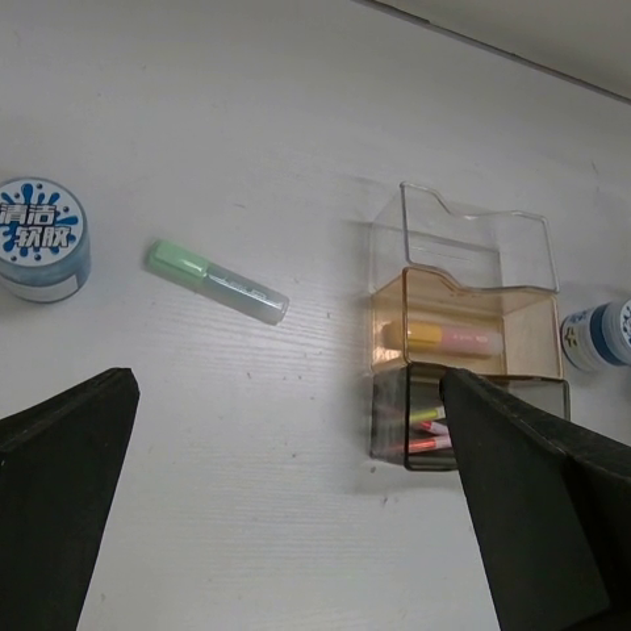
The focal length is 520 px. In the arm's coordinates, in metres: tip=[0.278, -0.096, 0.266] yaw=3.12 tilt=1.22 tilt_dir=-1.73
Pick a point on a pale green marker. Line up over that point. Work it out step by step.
Pale green marker: pixel (171, 262)
Where the gripper would land: (180, 442)
Error right in the image ≈ -0.018 m
Error up in the image ≈ 0.134 m
Image right, in the arm's axes = (cos(yaw), sin(yaw)) = (cos(3.12), sin(3.12)) = (-1.000, 0.022)
Image up, in the arm's axes = (-sin(yaw), cos(yaw)) = (-0.022, -1.000)
Move = error right × image right + error up × image up = -0.018 × (-1.000, 0.022) + 0.134 × (-0.022, -1.000) = (0.015, -0.134) m
New position = tip + move = (0.278, -0.096) + (0.015, -0.134) = (0.293, -0.230) m
Distance to move = √(0.015² + (-0.134)²) = 0.135 m
Lined up before the move (within 0.02 m)? 0.135 ≥ 0.02, so no
